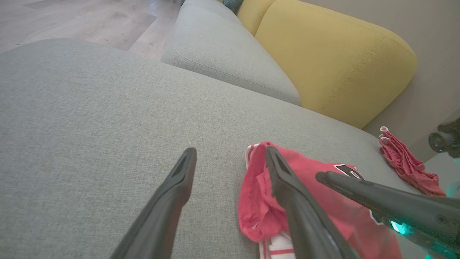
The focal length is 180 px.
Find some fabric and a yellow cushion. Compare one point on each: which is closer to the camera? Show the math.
Fabric: at (409, 166), depth ≈ 40.5 cm
Yellow cushion: at (347, 61), depth ≈ 62.6 cm
Depths: 40.5 < 62.6
Closer to the camera: fabric
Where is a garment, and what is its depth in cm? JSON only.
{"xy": [369, 236], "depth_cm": 19.7}
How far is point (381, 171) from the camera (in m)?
0.395
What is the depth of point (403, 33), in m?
0.712
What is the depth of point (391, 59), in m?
0.573
